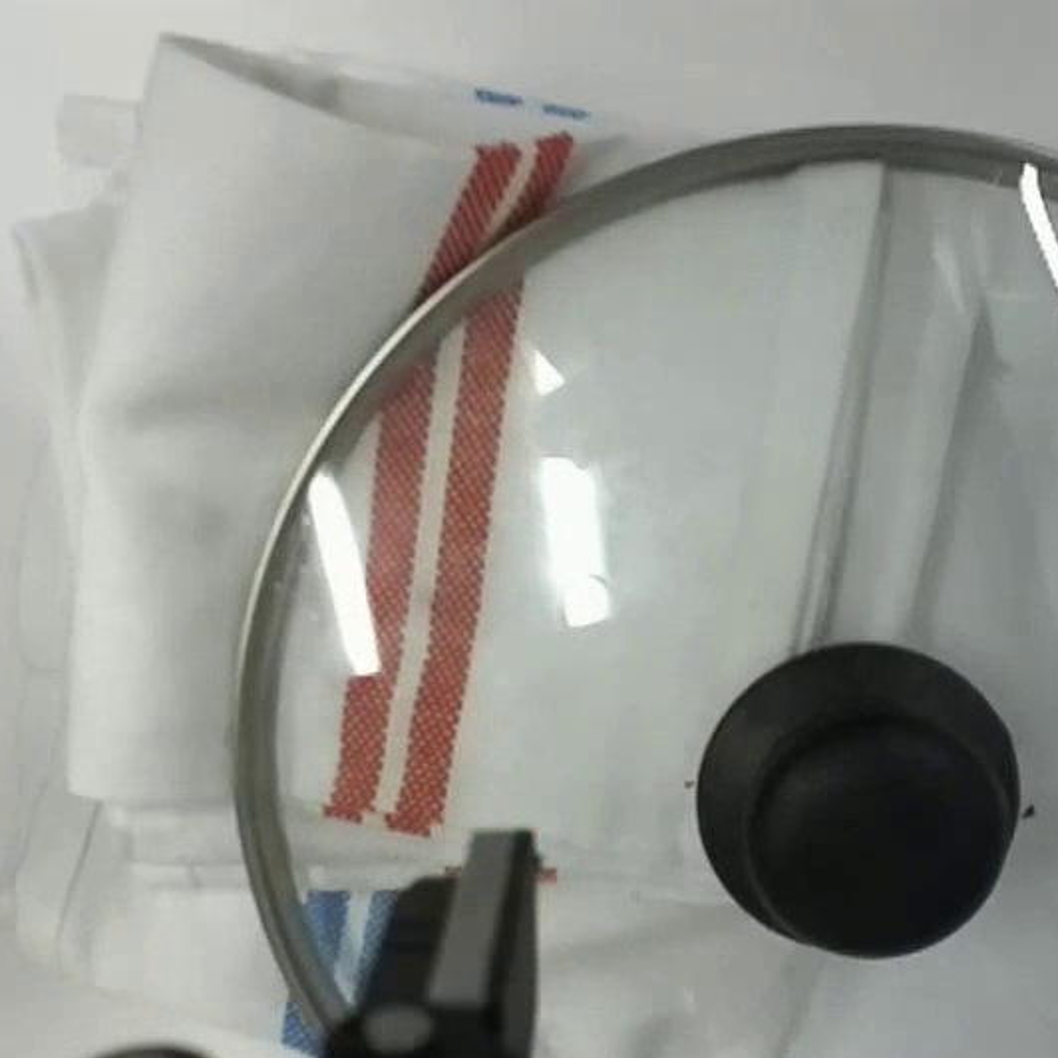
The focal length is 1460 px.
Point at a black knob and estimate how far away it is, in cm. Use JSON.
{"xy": [860, 798], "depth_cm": 25.8}
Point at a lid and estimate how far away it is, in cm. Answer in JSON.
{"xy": [852, 563], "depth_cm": 29.8}
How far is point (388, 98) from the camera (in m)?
0.293
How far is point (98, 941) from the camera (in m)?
0.332
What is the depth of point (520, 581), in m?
0.291
